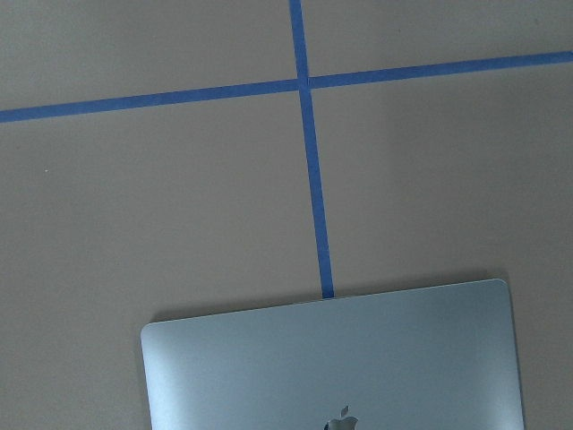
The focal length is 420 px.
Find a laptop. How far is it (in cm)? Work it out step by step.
Position in the image: (421, 358)
Edges: (148, 393), (515, 353)
Size in the image = √((515 - 148)² + (393 - 353)²) = 369 px
Physical size ≈ 30.2 cm
Distance from the camera = focal length · physical size / size in the image = 420 · 30.2 / 369 = 34.4 cm
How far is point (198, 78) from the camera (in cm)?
34.2
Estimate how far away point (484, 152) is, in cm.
35.0
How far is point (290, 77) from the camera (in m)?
0.345
